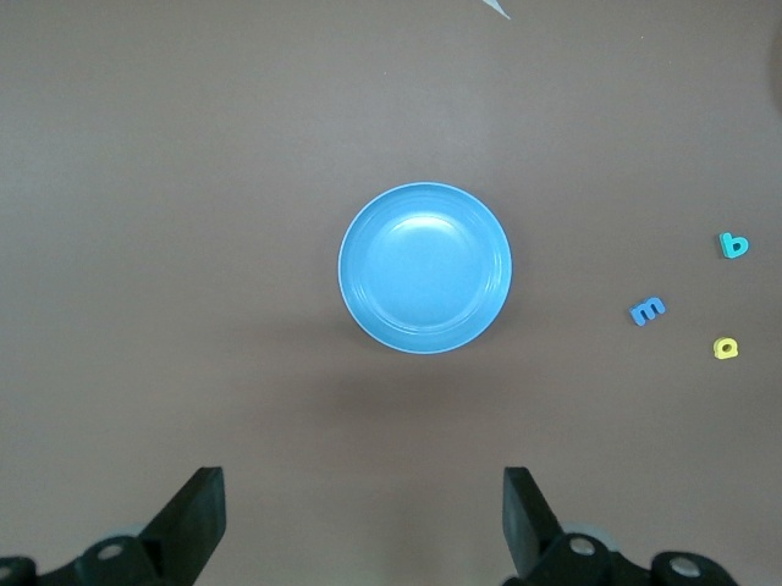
Input: fingertips—the blue plate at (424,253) distance?
Output: 409 mm
